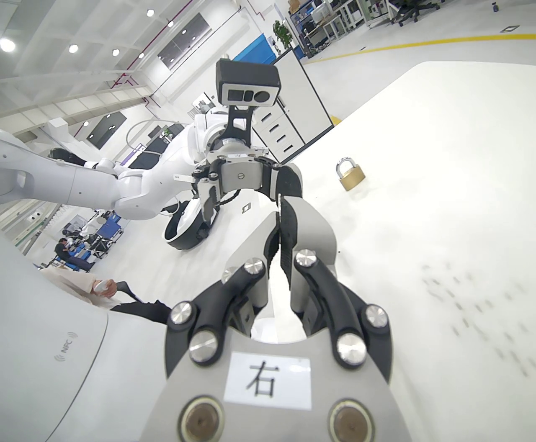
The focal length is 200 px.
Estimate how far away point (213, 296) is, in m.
0.073
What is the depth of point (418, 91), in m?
0.435
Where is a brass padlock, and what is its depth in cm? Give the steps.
Position in the image: (354, 175)
Edge pixels: (340, 178), (359, 166)
Size in pixels = √((359 − 340)² + (178 − 166)²) = 22 px
Actual size ≈ 3.9 cm
Depth = focal length × actual size / size in pixels = 200 × 3.9 / 22 = 35.5 cm
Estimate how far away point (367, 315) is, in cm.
6.8
